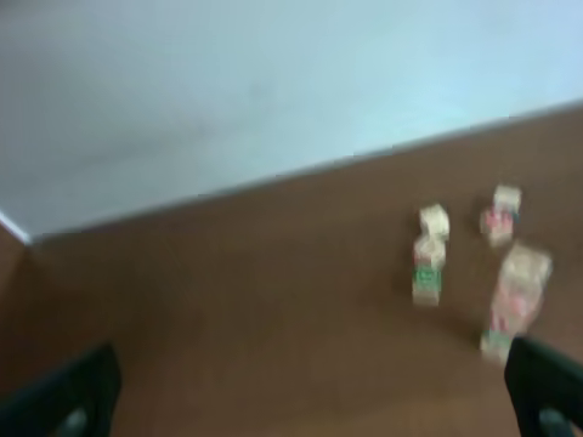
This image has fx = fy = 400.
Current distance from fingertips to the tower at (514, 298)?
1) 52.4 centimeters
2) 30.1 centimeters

2

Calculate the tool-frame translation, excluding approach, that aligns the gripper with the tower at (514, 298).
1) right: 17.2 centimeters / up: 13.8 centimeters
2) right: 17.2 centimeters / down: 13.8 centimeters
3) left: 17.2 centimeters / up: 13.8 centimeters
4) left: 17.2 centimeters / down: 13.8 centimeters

2

